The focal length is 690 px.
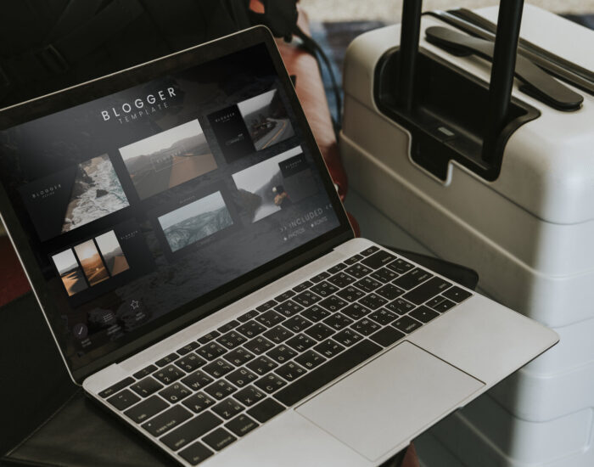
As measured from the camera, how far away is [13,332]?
0.61m

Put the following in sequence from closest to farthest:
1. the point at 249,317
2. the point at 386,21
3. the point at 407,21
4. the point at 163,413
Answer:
1. the point at 163,413
2. the point at 249,317
3. the point at 407,21
4. the point at 386,21

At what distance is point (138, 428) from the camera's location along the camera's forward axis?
18.1 inches

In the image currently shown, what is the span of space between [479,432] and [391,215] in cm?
24

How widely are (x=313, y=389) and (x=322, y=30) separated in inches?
40.5

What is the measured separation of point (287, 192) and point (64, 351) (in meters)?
0.23

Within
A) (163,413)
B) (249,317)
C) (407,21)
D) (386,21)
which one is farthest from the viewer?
(386,21)

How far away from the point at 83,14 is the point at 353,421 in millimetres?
435

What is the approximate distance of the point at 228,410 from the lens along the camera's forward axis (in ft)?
1.55

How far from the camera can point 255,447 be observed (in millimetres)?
448

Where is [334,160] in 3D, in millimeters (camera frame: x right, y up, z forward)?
(45, 87, 819)

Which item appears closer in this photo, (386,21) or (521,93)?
(521,93)

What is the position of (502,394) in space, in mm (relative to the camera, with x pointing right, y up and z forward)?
(190, -148, 640)

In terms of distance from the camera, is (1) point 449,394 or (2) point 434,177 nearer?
(1) point 449,394

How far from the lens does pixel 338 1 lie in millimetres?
1629

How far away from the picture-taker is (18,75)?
0.63 meters

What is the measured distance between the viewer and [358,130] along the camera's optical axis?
30.5 inches

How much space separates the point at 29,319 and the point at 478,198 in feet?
1.38

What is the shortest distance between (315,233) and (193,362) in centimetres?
18

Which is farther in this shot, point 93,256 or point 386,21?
point 386,21

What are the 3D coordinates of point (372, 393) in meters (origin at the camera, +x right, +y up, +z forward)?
(0.05, -0.11, 0.48)

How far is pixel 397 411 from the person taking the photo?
47cm

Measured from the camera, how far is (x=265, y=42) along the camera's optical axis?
62 cm
